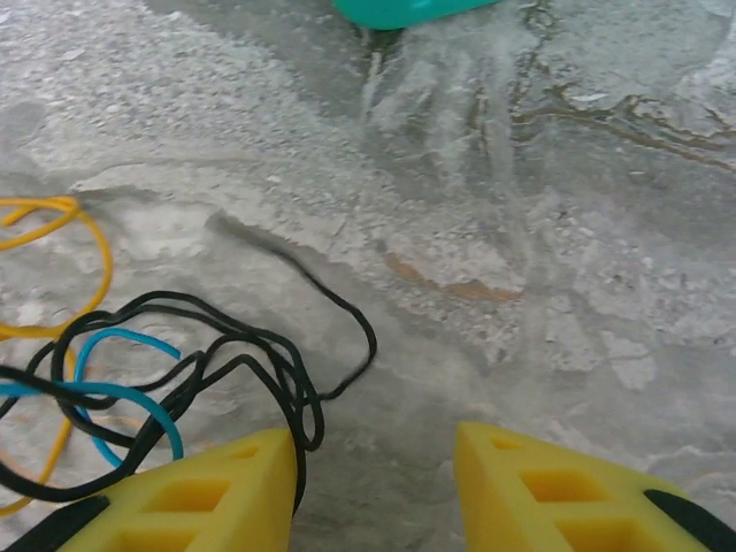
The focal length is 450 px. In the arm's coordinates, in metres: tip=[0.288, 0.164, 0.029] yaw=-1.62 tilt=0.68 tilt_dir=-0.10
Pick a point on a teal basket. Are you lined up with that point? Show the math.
Teal basket: at (380, 22)
Spot straight below the gripper: (372, 438)
Offset right in the image ≈ 0.004 m
Offset up in the image ≈ 0.107 m
Image right, in the arm's axes = (cos(yaw), sin(yaw)) = (cos(-1.62), sin(-1.62)) = (-0.049, -0.999)
Image up, in the arm's axes = (-sin(yaw), cos(yaw)) = (0.999, -0.049)
Move = offset right × image right + offset up × image up = 0.004 × (-0.049, -0.999) + 0.107 × (0.999, -0.049) = (0.107, -0.009) m
Goal = tip + move = (0.288, 0.164) + (0.107, -0.009) = (0.395, 0.155) m
Length of the move = √(0.107² + (-0.009)²) = 0.107 m
Lined up (within 0.02 m)? 0.107 ≥ 0.02, so no
